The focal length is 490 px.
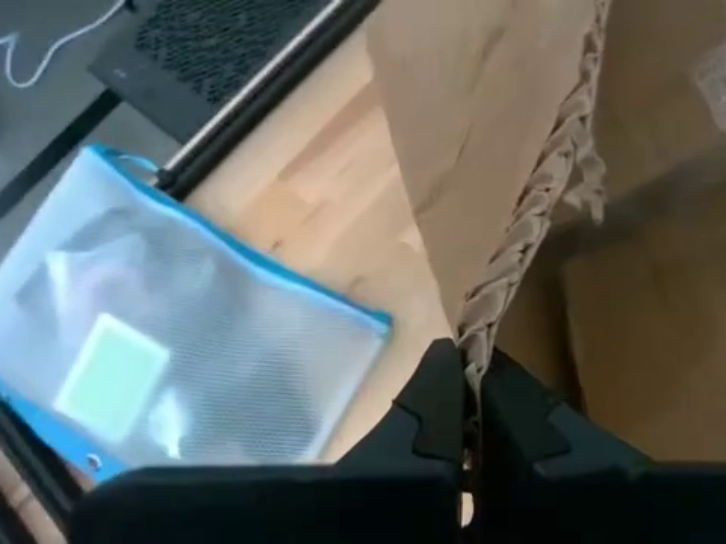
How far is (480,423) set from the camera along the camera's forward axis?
8.1 centimetres

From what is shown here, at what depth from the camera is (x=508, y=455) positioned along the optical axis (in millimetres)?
65

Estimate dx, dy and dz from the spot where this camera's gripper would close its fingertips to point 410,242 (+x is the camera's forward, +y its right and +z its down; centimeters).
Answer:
(31.6, 2.0, -4.6)

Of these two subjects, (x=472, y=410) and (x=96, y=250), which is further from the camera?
(x=96, y=250)

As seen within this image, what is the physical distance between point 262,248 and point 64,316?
0.553 feet

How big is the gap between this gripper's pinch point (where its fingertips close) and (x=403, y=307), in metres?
0.305

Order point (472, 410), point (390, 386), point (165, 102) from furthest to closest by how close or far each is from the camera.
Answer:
point (165, 102)
point (390, 386)
point (472, 410)

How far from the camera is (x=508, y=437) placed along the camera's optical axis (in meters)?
0.064

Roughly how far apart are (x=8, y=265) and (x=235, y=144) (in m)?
0.216

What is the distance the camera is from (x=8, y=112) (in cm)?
150.5

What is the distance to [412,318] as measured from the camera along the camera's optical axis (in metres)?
0.409

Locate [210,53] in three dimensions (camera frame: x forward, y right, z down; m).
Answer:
(0.704, -0.208, -0.303)

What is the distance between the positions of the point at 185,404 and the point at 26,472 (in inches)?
5.71

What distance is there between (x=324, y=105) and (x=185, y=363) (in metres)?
0.264

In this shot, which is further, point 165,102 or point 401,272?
point 165,102

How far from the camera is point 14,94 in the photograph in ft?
4.977

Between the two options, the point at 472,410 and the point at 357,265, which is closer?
the point at 472,410

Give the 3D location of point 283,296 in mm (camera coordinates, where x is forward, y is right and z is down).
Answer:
(430, -67, 22)

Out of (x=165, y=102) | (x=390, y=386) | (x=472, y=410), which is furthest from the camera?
(x=165, y=102)

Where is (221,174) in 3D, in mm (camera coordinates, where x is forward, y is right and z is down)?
(479, -132, -92)

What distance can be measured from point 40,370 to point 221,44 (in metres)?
0.487

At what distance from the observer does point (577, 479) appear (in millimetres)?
45

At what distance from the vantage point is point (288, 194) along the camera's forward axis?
45.9cm

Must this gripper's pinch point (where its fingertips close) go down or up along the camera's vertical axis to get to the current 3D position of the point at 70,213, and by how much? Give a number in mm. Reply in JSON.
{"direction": "up", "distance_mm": 69}

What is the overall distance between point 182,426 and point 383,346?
0.582ft

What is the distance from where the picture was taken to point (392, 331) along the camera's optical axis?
16.12 inches

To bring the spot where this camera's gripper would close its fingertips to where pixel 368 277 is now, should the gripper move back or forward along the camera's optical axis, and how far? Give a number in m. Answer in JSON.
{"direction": "forward", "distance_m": 0.317}
